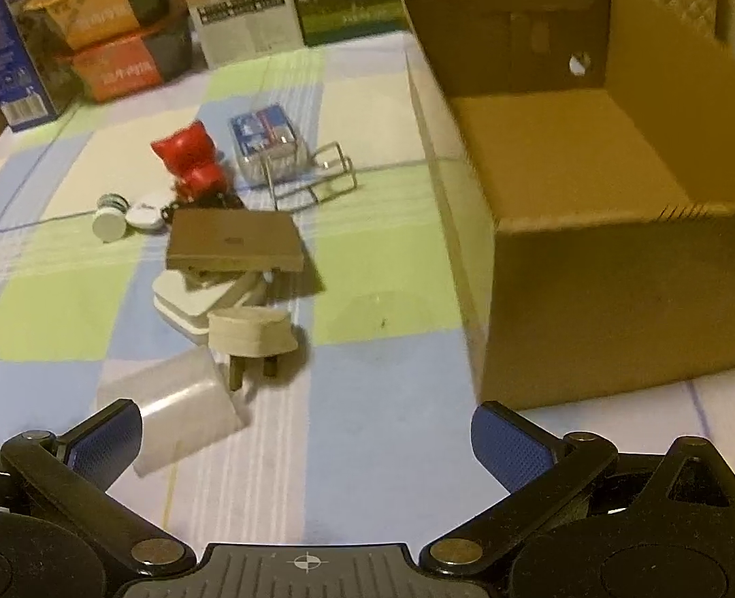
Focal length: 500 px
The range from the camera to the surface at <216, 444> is 10.2 in.
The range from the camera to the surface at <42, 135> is 21.7 in.
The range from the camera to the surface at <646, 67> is 13.9 in.
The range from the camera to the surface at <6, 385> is 11.6 in.
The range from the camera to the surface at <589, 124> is 16.2 in.
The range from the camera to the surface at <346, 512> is 9.0 in.
